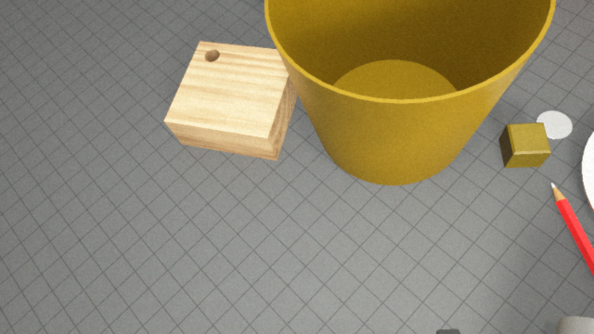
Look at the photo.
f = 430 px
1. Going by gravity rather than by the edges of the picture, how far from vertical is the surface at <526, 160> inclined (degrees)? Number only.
0
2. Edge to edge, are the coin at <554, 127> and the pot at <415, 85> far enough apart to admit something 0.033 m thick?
Yes.
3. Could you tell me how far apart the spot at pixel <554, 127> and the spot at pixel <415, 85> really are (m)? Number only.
0.107
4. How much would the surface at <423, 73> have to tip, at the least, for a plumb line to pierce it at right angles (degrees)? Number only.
0
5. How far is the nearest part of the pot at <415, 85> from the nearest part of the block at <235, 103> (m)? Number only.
0.017
